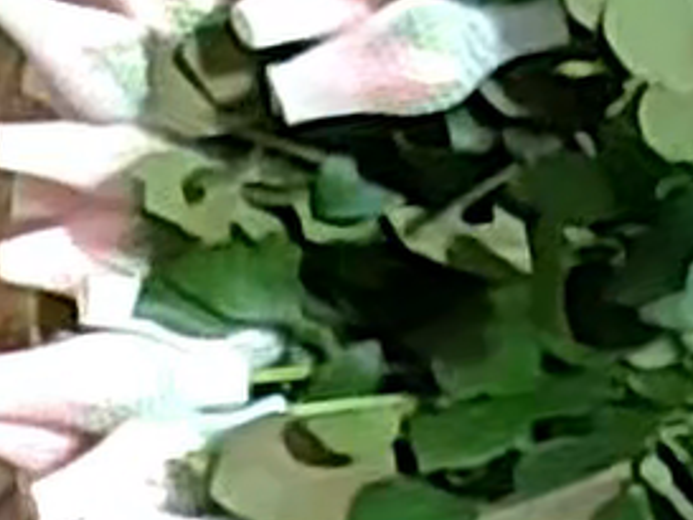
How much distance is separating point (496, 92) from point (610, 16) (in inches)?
2.01

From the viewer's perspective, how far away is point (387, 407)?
1.921ft

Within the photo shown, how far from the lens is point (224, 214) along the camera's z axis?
0.606 meters

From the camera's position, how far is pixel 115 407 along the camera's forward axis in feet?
1.905

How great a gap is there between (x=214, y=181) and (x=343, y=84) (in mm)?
65

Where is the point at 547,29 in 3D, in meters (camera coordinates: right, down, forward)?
(0.056, -0.065, 0.559)

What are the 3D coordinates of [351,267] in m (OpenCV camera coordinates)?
(0.001, 0.002, 0.620)

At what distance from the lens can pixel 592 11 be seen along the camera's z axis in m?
0.531

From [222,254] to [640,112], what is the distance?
0.133m

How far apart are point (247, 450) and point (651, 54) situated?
0.156 metres

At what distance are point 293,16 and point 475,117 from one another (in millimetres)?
61

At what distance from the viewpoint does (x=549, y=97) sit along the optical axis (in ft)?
1.871

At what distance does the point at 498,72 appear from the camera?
0.568 meters

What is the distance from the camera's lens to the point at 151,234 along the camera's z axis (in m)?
0.600

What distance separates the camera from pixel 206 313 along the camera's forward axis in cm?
59.4

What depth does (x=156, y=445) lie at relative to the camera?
0.582m

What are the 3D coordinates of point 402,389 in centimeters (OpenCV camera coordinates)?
(1.7, 4.1, 61.8)
